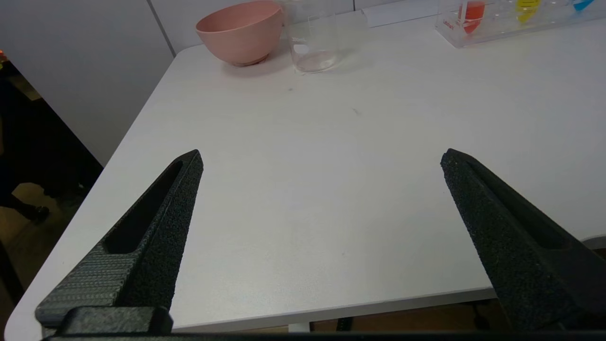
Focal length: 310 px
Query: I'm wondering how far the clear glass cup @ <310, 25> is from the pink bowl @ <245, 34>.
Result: It comes to 10.7 cm.
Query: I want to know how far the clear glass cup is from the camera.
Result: That's 41.7 cm.
